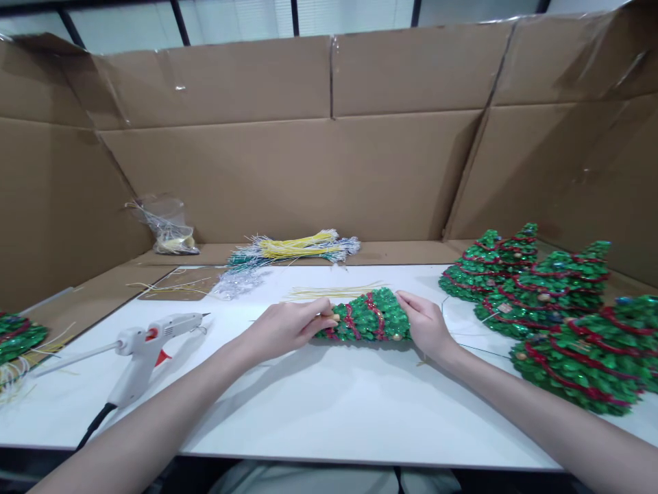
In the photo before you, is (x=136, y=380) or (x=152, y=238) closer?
(x=136, y=380)

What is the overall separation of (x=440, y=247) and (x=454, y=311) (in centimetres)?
31.7

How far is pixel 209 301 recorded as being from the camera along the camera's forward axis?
1.385ft

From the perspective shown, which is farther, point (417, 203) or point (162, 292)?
point (417, 203)

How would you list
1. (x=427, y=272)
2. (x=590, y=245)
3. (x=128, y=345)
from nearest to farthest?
(x=128, y=345) < (x=590, y=245) < (x=427, y=272)

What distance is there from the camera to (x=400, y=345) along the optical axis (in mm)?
323

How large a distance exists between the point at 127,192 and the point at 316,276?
0.645 m

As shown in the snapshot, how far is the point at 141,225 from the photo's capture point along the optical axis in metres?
0.626

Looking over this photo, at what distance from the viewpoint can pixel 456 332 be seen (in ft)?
1.159

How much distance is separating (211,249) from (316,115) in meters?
0.575

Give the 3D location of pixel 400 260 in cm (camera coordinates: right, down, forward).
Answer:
(18.8, 4.8, 58.5)

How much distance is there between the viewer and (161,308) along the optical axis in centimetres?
39.9

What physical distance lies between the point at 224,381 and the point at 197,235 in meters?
0.628

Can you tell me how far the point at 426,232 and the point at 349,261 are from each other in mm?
298

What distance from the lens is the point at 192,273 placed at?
1.711 feet

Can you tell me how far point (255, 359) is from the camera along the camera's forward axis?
0.228 m

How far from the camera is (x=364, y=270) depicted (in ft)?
1.769

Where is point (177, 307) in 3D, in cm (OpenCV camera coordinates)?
(-29.8, 15.9, 40.4)

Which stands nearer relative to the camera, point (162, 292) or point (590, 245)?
point (590, 245)

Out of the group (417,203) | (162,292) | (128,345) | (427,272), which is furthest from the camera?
(417,203)

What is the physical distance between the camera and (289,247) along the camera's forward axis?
0.567m

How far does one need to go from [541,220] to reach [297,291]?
729mm

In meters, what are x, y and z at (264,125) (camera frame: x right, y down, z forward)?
(-0.159, -0.394, 0.510)
